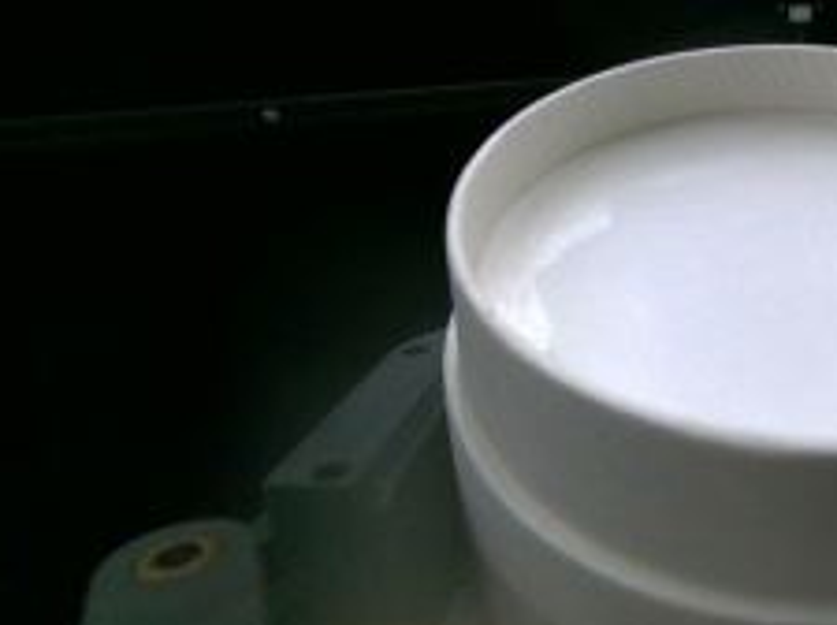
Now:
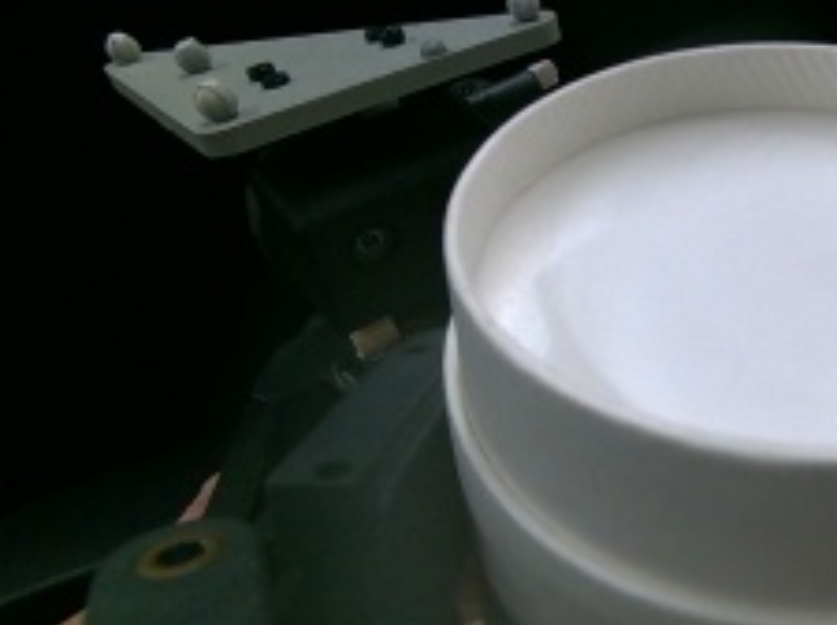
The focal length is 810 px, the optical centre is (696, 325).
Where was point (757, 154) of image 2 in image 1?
moved
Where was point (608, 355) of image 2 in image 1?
moved
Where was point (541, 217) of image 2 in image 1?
moved
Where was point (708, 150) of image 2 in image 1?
moved
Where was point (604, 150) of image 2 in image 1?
moved
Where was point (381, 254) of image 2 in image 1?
moved
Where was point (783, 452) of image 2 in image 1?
moved
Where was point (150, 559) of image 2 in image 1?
on the gripper
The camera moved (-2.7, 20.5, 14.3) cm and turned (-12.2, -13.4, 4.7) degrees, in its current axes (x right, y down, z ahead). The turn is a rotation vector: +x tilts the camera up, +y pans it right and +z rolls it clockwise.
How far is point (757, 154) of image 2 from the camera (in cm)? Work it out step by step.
Match in image 1: it moved, so can't triangulate
Depth by eye ≈ 8.9 cm
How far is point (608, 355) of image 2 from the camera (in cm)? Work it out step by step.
Match in image 1: it moved, so can't triangulate
Depth by eye ≈ 6.8 cm
